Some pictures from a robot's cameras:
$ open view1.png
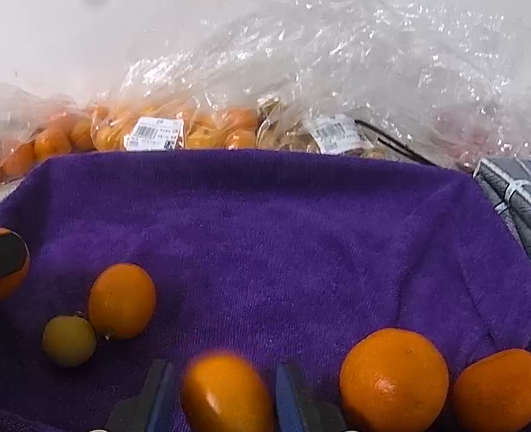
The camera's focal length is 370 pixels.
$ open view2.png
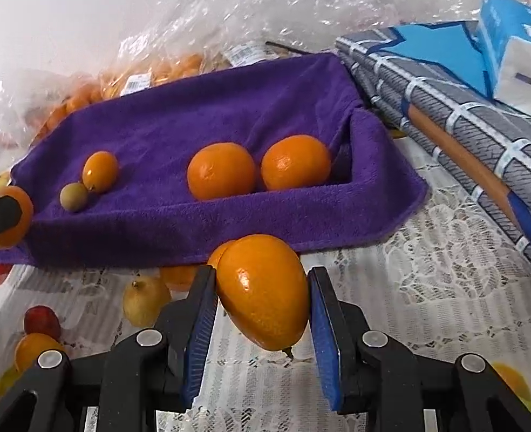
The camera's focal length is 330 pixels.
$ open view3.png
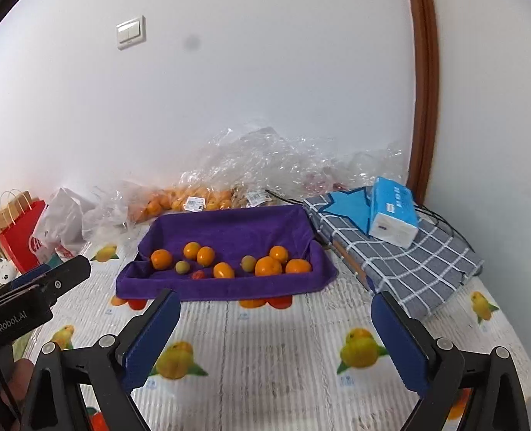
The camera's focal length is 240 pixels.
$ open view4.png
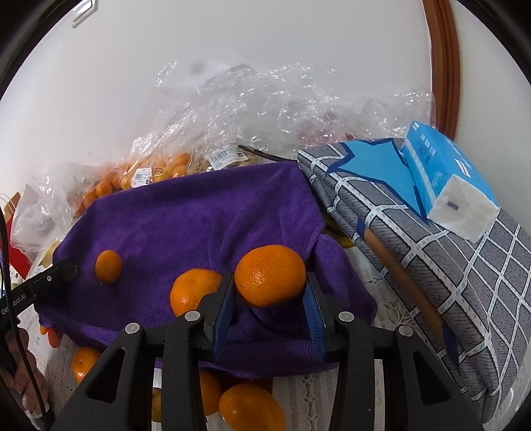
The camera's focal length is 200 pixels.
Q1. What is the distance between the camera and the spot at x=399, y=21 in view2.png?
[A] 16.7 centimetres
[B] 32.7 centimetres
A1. B

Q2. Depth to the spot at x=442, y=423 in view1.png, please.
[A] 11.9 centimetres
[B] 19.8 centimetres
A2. A

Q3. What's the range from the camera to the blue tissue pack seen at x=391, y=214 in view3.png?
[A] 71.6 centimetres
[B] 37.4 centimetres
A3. B

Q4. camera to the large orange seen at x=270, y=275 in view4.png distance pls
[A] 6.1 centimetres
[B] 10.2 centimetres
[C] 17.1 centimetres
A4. B

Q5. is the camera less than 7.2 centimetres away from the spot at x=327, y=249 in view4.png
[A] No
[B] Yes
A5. A

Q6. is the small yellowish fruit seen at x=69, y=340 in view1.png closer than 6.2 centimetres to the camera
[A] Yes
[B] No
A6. B

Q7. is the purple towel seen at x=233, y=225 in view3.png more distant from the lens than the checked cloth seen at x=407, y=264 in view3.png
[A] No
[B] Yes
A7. B

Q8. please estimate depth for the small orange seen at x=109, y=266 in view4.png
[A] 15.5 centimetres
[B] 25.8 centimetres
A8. A

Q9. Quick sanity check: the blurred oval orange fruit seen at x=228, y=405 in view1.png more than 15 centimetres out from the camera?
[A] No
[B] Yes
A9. A

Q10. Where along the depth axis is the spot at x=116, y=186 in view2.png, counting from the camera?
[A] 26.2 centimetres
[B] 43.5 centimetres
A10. A

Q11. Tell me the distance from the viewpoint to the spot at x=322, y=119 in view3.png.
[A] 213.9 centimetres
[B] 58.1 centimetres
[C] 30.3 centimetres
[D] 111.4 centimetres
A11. B

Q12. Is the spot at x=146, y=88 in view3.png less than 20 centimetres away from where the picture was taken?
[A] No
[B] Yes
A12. A

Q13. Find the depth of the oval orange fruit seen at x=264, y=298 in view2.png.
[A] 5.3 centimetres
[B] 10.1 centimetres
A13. B

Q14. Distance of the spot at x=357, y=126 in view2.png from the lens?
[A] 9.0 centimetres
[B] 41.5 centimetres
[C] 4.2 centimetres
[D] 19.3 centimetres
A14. D

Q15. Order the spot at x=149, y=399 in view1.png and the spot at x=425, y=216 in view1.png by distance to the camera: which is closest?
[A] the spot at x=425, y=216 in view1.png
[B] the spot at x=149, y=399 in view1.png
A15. B

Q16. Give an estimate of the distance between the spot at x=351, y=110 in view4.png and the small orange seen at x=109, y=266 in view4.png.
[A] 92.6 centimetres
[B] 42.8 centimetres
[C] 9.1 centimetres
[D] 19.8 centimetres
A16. B

